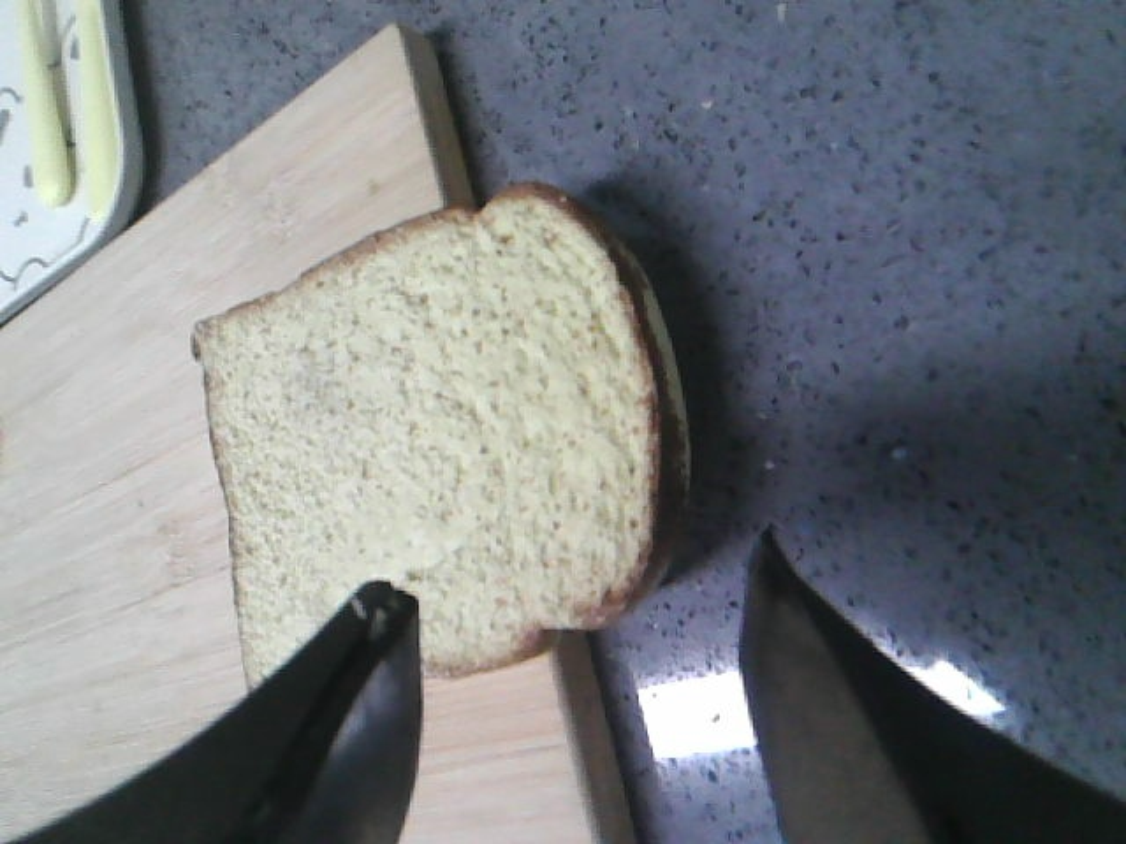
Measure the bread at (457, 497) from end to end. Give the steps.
Real size ≈ 10.9 cm
Edge pixels: (413, 220), (485, 668)
Apparent size = √((485 − 413)² + (668 − 220)²) = 454 px
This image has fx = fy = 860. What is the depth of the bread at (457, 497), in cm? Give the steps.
Distance from the camera = focal length × real size / apparent size = 860 × 10.9 / 454 = 20.6 cm
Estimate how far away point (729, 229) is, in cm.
20.7
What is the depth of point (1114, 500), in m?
0.162
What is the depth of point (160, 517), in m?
0.299
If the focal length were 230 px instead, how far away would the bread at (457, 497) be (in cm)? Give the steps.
Distance from the camera = focal length × real size / apparent size = 230 × 10.9 / 454 = 5.5 cm
